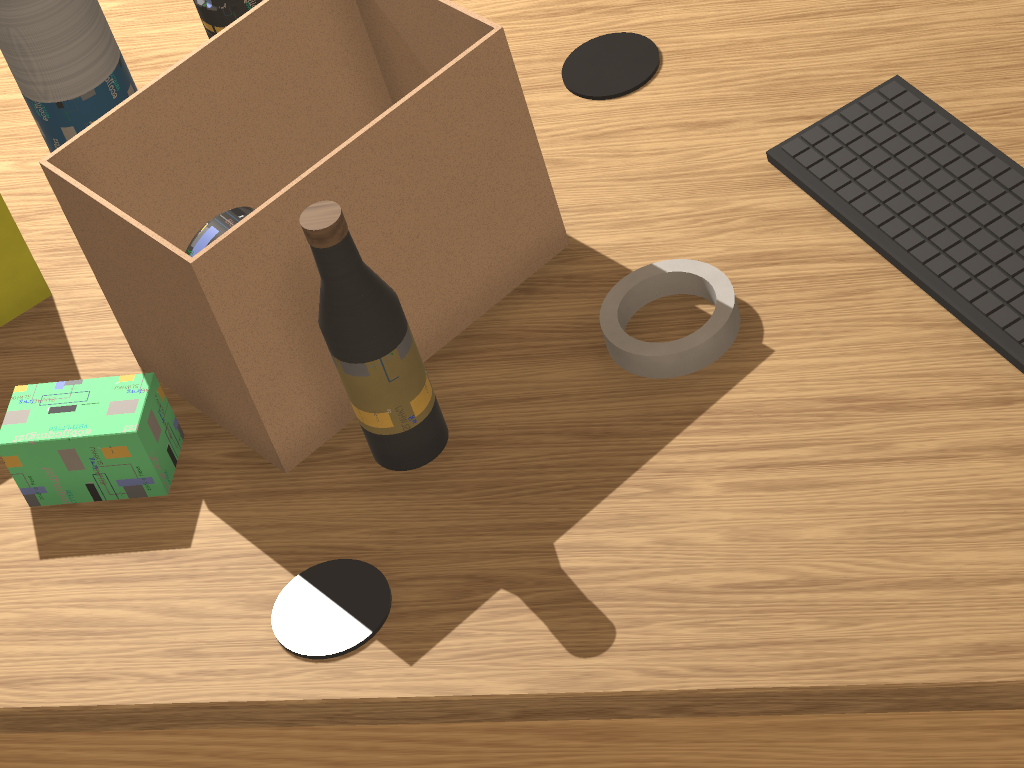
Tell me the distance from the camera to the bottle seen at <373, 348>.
5.8 feet

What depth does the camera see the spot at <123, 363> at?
6.6 feet

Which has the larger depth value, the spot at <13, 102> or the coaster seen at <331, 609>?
the spot at <13, 102>

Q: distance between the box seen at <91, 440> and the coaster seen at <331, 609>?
0.8 feet

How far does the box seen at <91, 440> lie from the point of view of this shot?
6.1 feet

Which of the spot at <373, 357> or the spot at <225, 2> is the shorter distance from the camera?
the spot at <373, 357>

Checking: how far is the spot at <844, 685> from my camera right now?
5.3 feet

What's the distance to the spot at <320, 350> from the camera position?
6.1 feet

